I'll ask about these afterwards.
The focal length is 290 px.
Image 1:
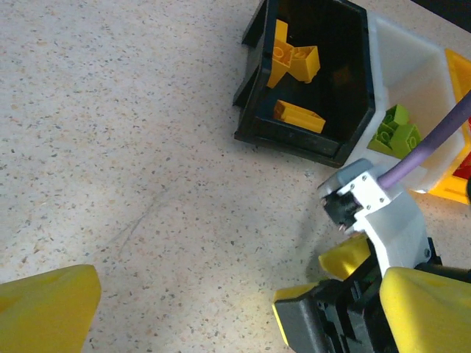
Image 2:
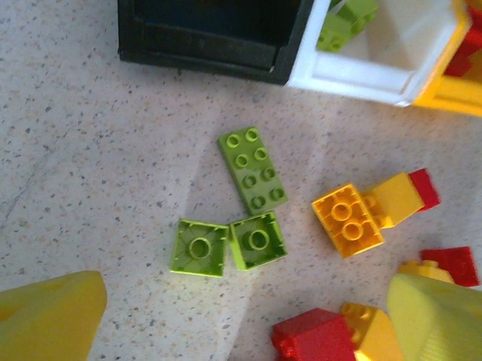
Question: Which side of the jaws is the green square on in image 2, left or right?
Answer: Left.

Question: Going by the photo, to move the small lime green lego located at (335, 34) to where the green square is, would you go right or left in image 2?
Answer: Left.

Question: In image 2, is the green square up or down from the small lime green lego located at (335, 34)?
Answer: Down.

